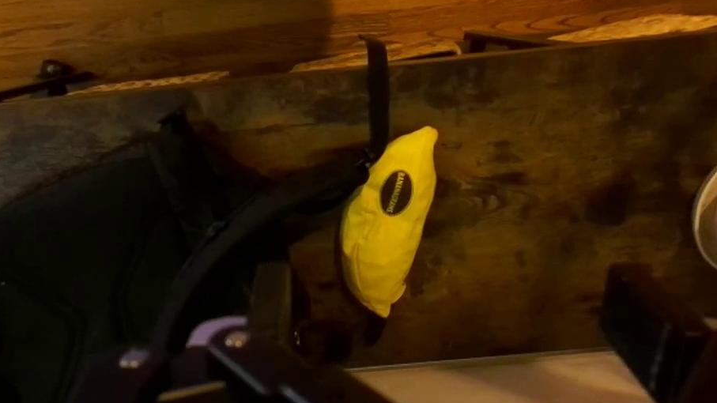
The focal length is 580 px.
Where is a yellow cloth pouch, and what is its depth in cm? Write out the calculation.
Pixel: (388, 207)
Edges: (360, 300), (410, 133)
Size in the image = √((410 − 360)² + (300 − 133)²) = 174 px
Real size ≈ 18.3 cm
Depth = focal length × real size ÷ size in the image = 580 × 18.3 ÷ 174 = 61.0 cm
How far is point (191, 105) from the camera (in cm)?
59.6
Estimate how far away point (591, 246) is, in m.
0.650
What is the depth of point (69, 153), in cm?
61.4
